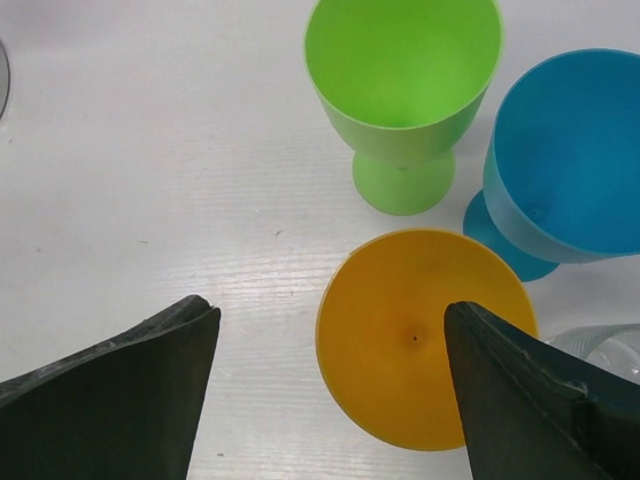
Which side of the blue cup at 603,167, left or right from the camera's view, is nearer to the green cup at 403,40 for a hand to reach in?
left
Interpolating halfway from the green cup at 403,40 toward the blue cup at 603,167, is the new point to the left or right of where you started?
right
